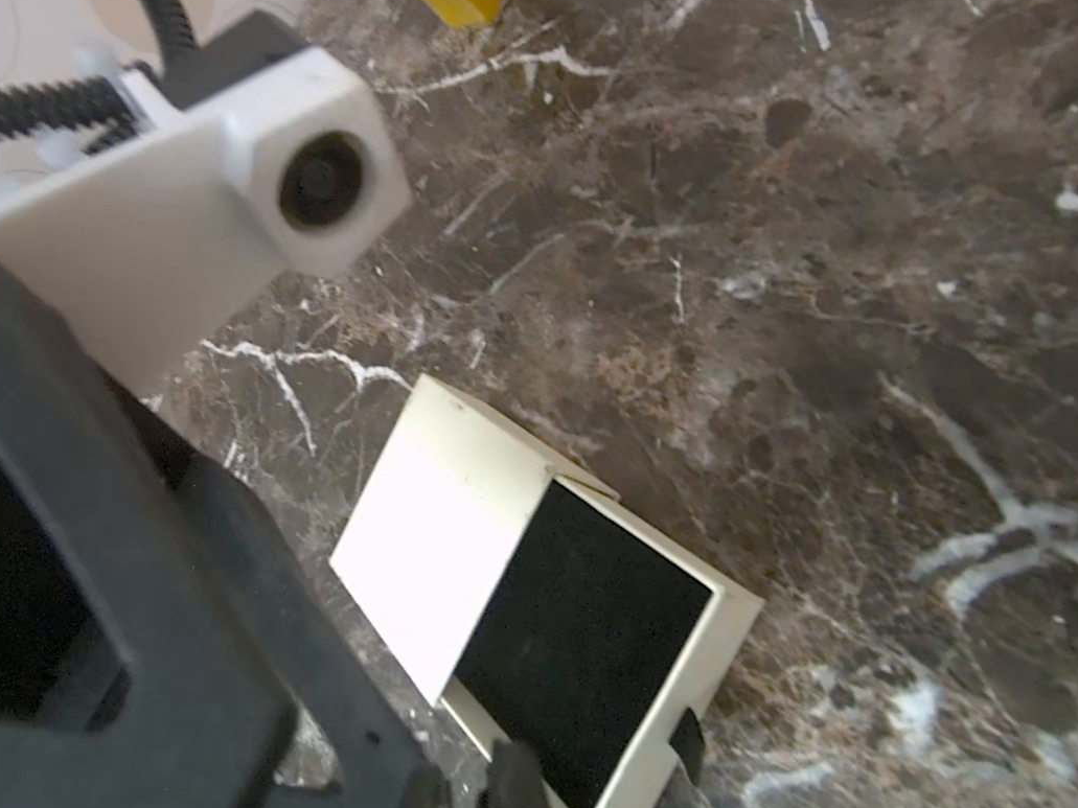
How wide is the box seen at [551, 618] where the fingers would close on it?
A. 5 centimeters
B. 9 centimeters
B.
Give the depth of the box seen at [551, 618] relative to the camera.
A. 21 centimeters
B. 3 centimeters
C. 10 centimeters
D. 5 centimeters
A.
